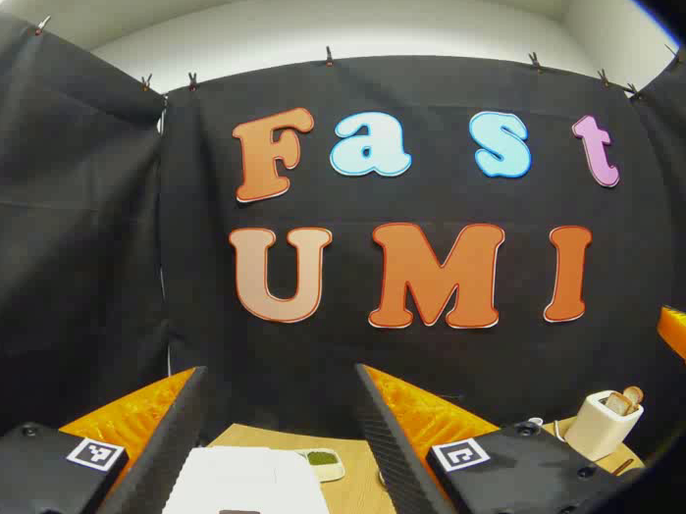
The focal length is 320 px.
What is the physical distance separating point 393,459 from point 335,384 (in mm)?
820

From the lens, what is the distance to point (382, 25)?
1.021 m

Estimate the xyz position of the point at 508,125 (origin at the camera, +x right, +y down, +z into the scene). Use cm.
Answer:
(52.8, -43.0, 77.9)

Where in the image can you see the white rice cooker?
(244, 511)

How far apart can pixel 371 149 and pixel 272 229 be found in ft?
1.288

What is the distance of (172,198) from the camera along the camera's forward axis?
979 millimetres

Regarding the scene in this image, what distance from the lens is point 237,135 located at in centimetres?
93.4

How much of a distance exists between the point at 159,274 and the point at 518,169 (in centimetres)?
123.0

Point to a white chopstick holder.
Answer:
(600, 425)

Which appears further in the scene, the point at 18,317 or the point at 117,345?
the point at 117,345

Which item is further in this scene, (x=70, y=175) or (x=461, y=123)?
(x=461, y=123)

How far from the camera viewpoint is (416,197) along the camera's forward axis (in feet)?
2.694

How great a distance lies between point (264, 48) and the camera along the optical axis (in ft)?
3.633

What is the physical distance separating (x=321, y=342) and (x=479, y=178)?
680 millimetres

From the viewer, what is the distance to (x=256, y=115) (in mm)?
929

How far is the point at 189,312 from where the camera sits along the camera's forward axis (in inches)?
37.72

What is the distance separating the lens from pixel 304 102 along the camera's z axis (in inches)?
35.49

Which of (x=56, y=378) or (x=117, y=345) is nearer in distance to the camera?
(x=56, y=378)

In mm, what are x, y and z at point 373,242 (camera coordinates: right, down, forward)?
(82, -42, 836)
